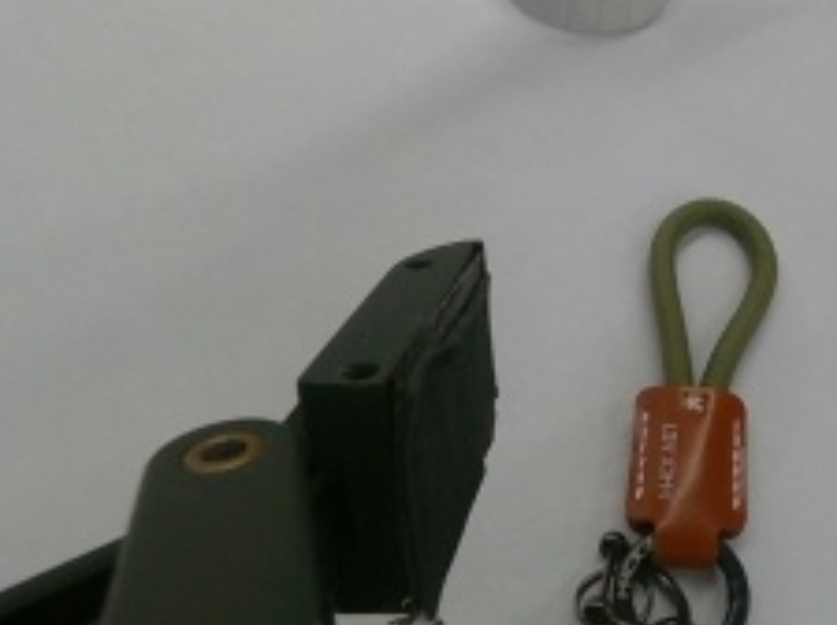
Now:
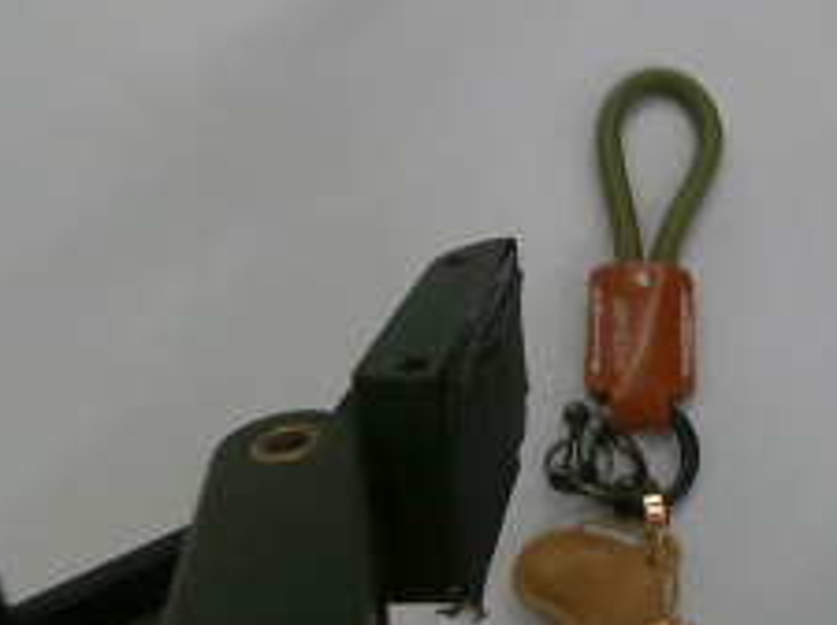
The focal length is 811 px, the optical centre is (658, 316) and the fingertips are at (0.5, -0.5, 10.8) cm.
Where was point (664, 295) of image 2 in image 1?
[715, 421]
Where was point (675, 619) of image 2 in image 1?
out of view
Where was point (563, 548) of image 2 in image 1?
out of view
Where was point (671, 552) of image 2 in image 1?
out of view
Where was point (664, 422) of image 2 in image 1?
[711, 560]
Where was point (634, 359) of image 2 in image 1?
[681, 487]
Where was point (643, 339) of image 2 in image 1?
[692, 466]
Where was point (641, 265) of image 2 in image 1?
[692, 390]
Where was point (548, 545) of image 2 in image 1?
out of view
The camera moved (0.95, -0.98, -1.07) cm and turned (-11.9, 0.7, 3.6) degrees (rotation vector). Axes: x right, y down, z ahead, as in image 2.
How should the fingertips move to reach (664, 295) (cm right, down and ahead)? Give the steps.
In image 1: (715, 421)
Lens distortion: small
Without the rotation = (715, 421) rotated by (11.9, -0.7, -3.6) degrees = (706, 248)
Parallax in y = 248 - 295 = -47 px
Pixels from centre = 248 - 316 = -68 px
Depth = (focal length * move down - pixels from centre * move ahead) / parallax = (811 * (-0.98) - (-68) * (-1.07)) / (-47) = (-794.78 - 72.76) / (-47) = -867.54 / (-47) = 18.5 cm
Right of the camera = (x - centre x) * depth / focal length = (664 - 658) * 18.5 / 811 = 0.1 cm
Down from the camera = (y - centre y) * depth / focal length = (295 - 316) * 18.5 / 811 = -0.5 cm
Offset = (right, down, depth) - fingertips = (0.1, -0.5, 18.5) - (0.5, -0.5, 10.8) = (-0.4, 0.0, 7.7) cm
Between the fingers? no
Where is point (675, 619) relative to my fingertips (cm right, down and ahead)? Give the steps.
In image 1: out of view, so can't triangulate
Estimated depth ≈ 17.2 cm
Right of the camera = (x - centre x) * depth / focal length = (675 - 658) * 17.2 / 811 = 0.4 cm
Down from the camera = (y - centre y) * depth / focal length = (619 - 316) * 17.2 / 811 = 6.4 cm
Offset = (right, down, depth) - fingertips = (0.4, 6.4, 17.2) - (0.5, -0.5, 10.8) = (-0.1, 6.9, 6.4) cm
Between the fingers? no
